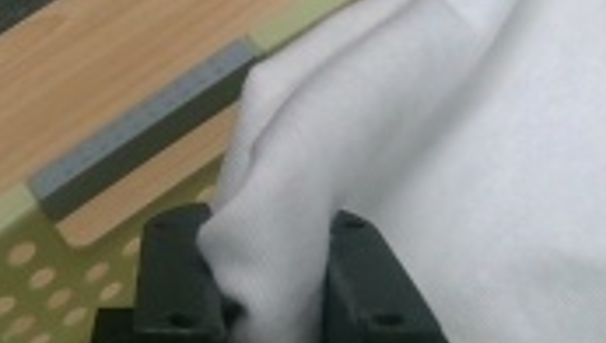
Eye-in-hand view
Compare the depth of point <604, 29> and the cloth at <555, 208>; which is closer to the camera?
The cloth at <555, 208>.
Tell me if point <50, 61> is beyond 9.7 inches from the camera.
Yes.
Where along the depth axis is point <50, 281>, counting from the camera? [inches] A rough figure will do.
Roughly 9 inches.
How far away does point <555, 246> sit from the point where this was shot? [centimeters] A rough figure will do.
Roughly 11 centimeters.
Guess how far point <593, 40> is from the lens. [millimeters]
Roughly 134 millimeters.
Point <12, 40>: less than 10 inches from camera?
No.
